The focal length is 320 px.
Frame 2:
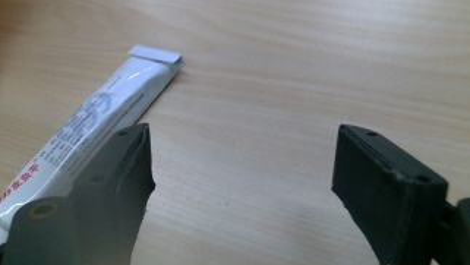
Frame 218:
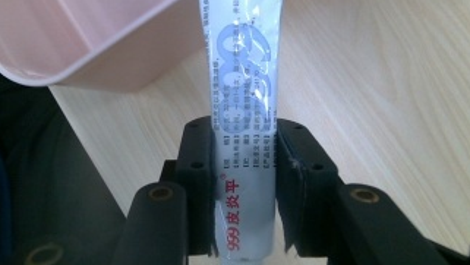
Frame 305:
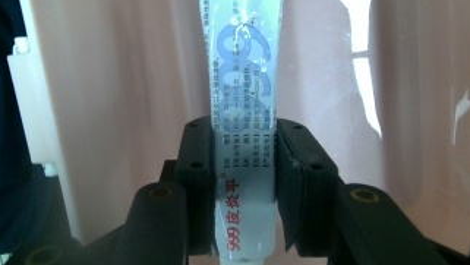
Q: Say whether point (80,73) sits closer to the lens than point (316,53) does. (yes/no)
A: Yes
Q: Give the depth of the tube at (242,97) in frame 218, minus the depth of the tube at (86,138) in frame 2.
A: -5.1 cm
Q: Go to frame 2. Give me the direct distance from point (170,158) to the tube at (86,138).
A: ~4.0 cm
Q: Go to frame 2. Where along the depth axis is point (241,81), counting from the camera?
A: ~17.4 cm
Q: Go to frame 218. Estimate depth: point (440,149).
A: ~26.6 cm
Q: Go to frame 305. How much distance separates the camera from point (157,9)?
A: ~19.2 cm
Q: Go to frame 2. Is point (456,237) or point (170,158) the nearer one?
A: Point (456,237)
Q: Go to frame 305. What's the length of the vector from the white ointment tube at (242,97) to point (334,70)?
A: ~12.1 cm
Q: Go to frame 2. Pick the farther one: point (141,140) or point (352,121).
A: Point (352,121)
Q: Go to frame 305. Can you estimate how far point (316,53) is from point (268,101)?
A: ~11.5 cm
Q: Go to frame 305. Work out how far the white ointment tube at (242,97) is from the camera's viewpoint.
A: ~9.2 cm
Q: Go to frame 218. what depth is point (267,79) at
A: ~9.2 cm
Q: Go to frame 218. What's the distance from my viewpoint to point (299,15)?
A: ~25.9 cm
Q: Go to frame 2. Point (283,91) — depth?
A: ~17.0 cm
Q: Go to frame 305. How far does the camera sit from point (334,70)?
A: ~19.5 cm
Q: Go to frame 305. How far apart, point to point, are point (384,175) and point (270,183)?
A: ~13.5 cm
